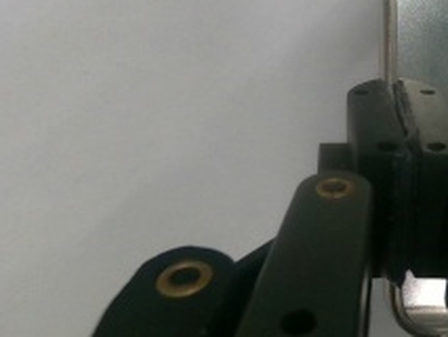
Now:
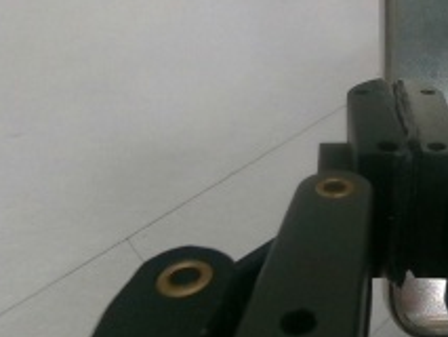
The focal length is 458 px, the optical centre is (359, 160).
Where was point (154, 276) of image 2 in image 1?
on the gripper
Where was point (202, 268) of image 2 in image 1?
on the gripper
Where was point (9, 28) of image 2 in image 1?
out of view
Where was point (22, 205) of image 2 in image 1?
out of view
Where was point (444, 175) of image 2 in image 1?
on the gripper
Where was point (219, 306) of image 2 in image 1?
on the gripper
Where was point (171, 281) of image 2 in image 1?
on the gripper
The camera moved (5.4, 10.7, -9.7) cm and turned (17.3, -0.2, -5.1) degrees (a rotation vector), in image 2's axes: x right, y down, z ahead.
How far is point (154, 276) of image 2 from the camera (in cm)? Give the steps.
In image 1: it moves with the camera, so can't triangulate
Estimated depth ≈ 6.3 cm
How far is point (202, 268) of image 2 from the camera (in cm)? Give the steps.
In image 1: it moves with the camera, so can't triangulate
Estimated depth ≈ 6.5 cm
